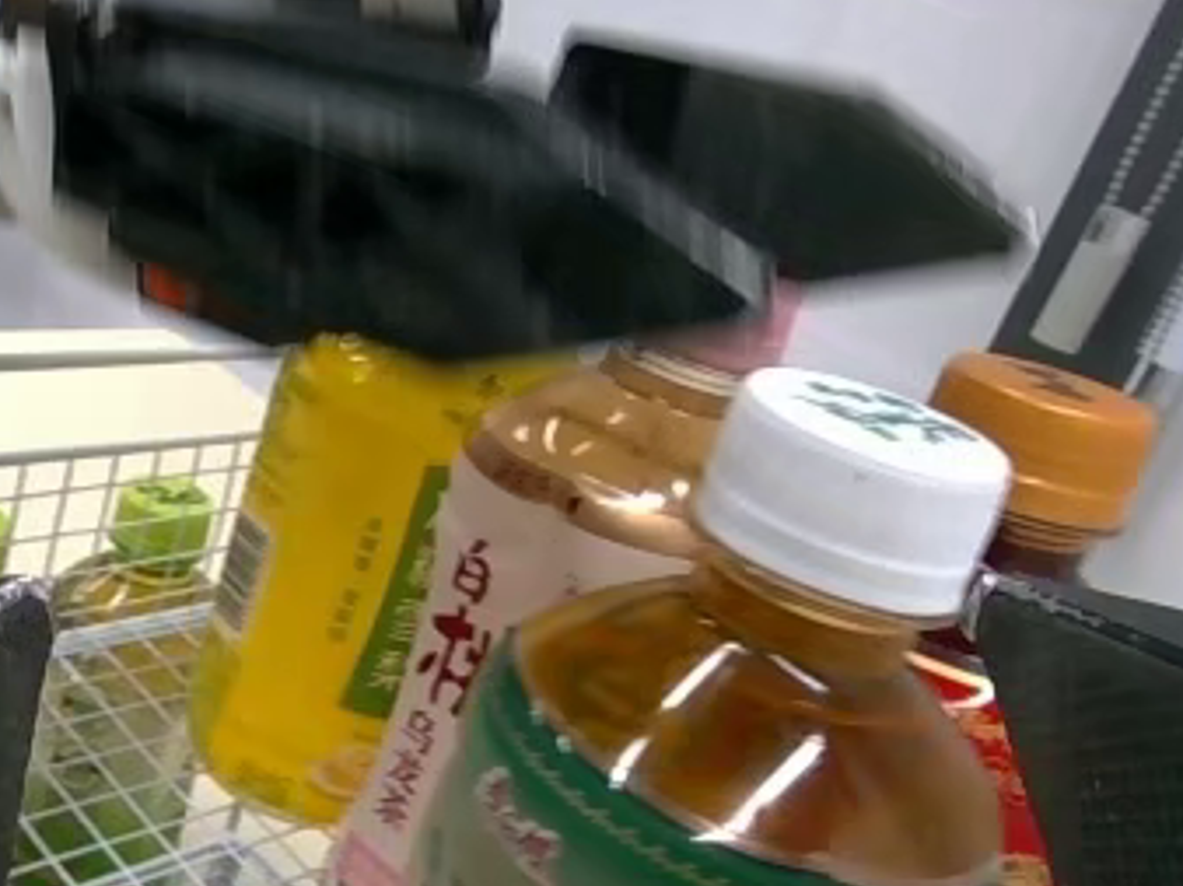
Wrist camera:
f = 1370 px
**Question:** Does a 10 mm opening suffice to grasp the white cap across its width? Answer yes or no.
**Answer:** No.

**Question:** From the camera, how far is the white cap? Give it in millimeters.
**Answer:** 128

